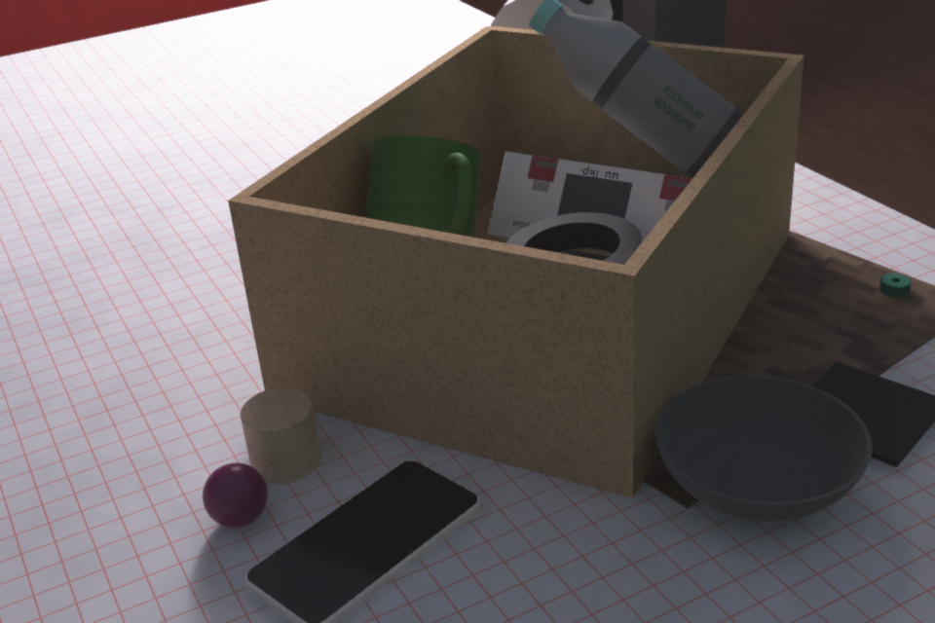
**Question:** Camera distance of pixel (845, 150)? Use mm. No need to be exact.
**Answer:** 2928 mm.

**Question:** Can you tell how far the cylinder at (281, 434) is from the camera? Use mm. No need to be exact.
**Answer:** 794 mm.

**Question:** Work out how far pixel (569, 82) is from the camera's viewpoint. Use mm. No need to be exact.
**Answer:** 1088 mm.

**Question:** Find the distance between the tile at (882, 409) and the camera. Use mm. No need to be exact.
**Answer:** 830 mm.

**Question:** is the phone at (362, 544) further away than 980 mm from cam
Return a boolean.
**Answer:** False

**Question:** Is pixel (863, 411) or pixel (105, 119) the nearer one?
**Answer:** Pixel (863, 411).

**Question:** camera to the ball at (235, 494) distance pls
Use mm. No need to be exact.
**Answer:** 755 mm.

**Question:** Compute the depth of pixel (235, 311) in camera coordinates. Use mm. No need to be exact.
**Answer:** 1024 mm.

